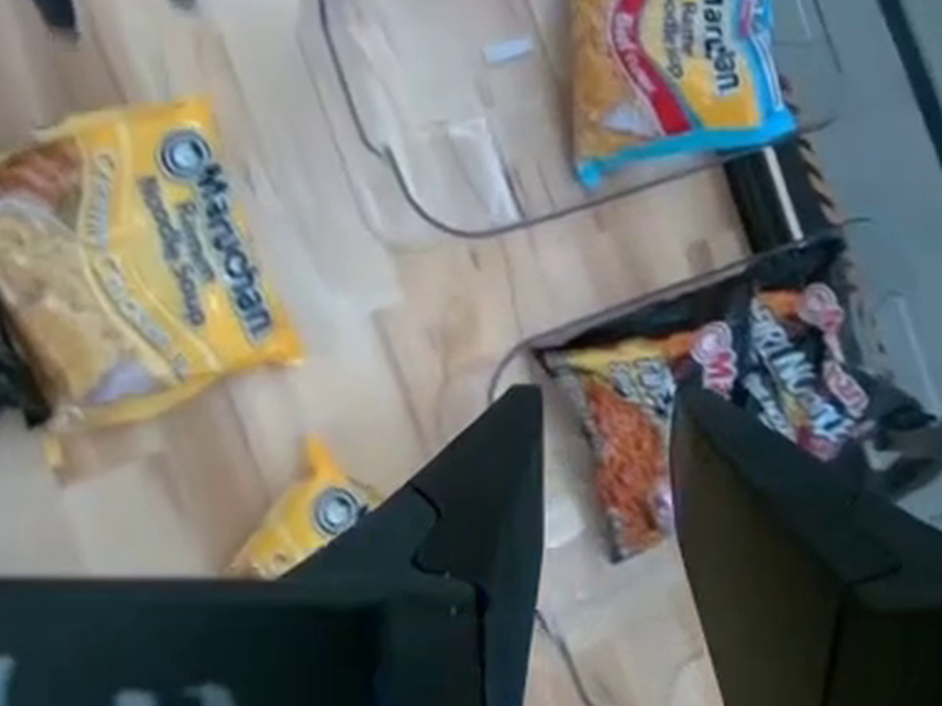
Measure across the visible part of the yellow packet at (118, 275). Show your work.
Physical size ≈ 12.6 cm
Opposite edges: (62, 125), (168, 405)
Apparent size = sqrt((168 - 62)^2 + (405 - 125)^2) = 299 px
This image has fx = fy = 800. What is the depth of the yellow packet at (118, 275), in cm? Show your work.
Distance = focal length * physical size / apparent size = 800 * 12.6 / 299 = 33.7 cm
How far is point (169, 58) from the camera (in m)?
0.384
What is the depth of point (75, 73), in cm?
36.5
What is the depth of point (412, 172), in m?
0.430
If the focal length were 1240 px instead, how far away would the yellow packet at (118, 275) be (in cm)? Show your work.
Distance = focal length * physical size / apparent size = 1240 * 12.6 / 299 = 52.3 cm
